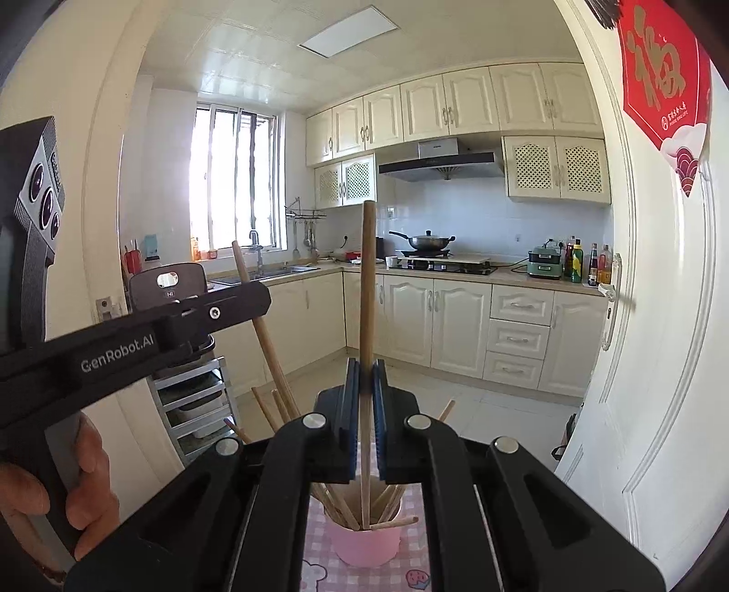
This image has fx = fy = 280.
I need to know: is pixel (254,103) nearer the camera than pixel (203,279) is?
No.
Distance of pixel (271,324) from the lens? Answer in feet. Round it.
6 ft.
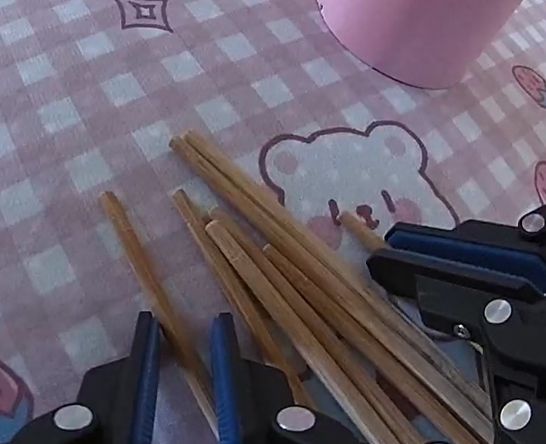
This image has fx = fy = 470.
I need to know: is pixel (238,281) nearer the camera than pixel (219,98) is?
Yes.
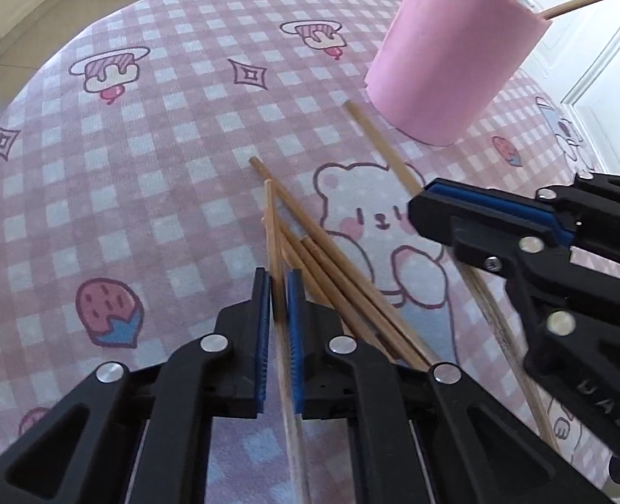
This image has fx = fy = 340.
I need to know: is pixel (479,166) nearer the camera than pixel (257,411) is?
No.
